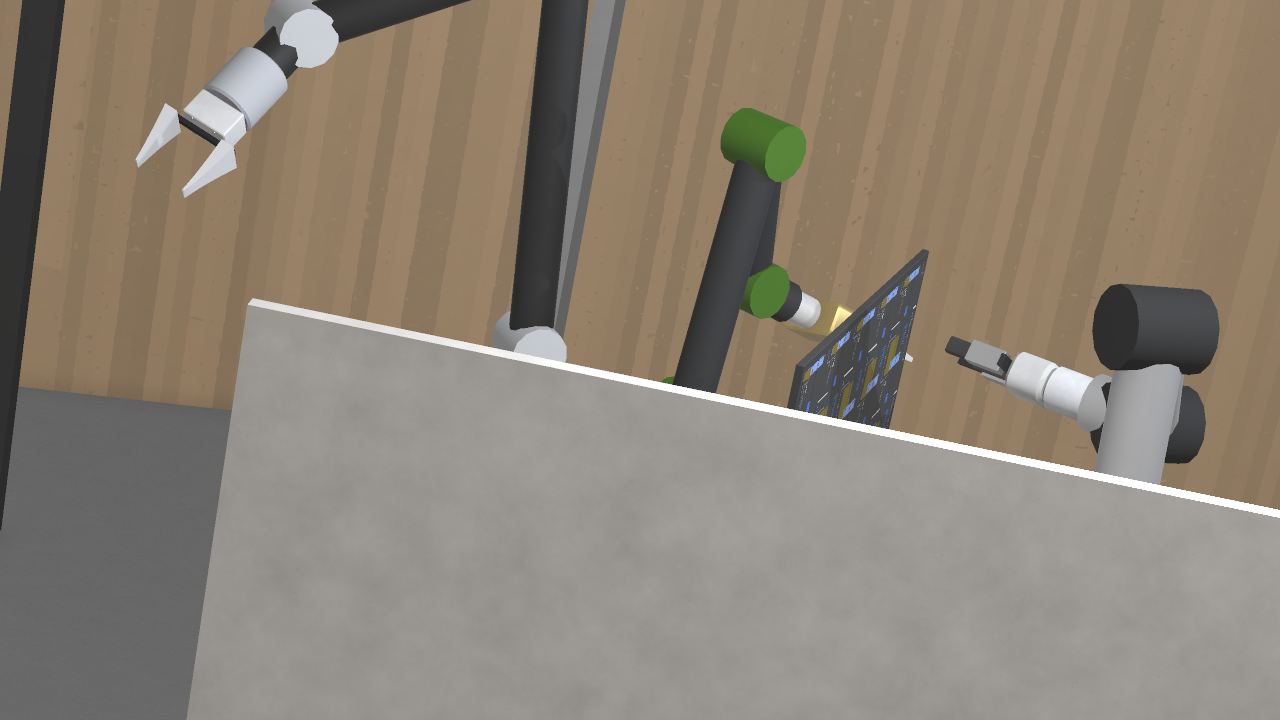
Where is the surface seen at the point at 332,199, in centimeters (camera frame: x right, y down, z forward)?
(-67.0, -35.0, 601.7)

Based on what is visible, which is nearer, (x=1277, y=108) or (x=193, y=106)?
(x=193, y=106)

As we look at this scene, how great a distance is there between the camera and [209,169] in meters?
3.24

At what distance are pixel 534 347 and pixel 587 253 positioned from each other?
270.5 centimetres

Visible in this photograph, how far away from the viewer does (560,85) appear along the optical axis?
11.024ft

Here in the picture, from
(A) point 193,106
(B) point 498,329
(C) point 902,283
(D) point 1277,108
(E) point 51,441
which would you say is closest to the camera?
(C) point 902,283

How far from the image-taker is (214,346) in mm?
6086

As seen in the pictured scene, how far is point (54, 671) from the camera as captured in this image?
188.46 inches

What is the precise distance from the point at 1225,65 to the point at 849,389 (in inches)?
143.55

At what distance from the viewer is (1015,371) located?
10.350 feet

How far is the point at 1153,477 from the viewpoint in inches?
112.08

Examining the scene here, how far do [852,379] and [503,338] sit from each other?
0.74m

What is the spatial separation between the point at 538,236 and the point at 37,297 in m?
2.81

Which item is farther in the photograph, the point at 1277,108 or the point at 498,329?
the point at 1277,108

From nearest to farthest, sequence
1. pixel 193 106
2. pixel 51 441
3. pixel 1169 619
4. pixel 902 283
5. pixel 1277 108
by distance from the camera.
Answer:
pixel 1169 619, pixel 902 283, pixel 193 106, pixel 51 441, pixel 1277 108

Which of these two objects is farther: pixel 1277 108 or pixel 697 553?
pixel 1277 108

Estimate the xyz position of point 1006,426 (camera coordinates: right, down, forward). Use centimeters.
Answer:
(86.1, 15.6, 648.1)

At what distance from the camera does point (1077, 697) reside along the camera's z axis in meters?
2.39

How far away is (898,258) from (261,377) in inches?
158.73

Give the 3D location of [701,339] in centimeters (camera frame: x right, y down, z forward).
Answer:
(7.4, -2.5, 331.2)

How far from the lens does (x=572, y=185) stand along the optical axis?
488.7 cm

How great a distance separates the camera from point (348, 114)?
595.9 cm

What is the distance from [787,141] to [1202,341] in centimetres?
64.0
